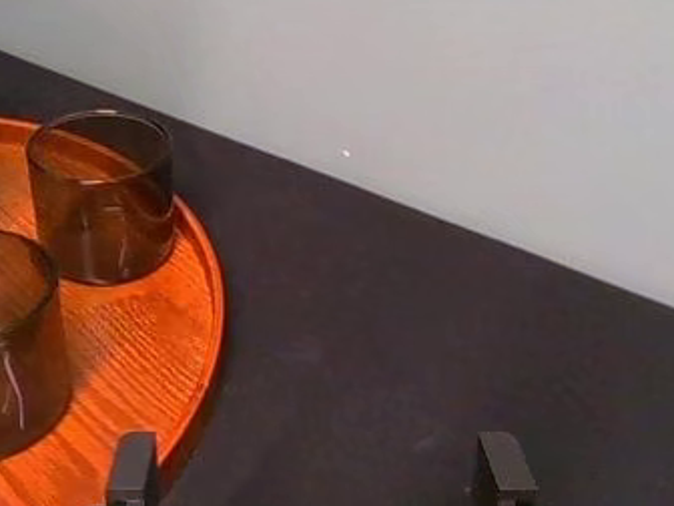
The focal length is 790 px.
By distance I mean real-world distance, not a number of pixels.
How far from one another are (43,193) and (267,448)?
6.02 inches

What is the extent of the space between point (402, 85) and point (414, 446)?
209 mm

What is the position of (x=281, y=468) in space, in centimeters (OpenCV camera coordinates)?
(-2.1, 8.2, 30.4)

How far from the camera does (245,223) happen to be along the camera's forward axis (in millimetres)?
433

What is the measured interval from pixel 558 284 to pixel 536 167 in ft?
0.20

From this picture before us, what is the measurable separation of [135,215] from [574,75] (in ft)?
0.73

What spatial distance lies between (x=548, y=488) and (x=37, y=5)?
466mm

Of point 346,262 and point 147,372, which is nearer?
point 147,372

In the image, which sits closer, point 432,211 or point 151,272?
point 151,272

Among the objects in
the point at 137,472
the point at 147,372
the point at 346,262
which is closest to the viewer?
the point at 137,472

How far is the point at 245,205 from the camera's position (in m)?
0.45

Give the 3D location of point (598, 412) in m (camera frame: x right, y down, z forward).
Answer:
(0.111, 0.068, 0.346)

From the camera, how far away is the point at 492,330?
382 mm

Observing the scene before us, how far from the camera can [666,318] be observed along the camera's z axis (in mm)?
404

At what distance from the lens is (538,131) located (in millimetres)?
415

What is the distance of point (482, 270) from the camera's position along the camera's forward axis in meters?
0.42

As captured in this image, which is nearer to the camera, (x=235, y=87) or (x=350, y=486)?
(x=350, y=486)

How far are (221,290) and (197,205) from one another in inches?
3.87

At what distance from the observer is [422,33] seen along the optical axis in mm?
420

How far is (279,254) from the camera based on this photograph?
0.41 metres

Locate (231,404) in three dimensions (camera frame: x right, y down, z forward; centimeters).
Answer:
(-4.4, 6.2, 32.6)

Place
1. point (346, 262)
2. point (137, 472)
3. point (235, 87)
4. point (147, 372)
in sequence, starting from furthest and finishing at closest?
point (235, 87) → point (346, 262) → point (147, 372) → point (137, 472)

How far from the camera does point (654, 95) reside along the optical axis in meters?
0.38
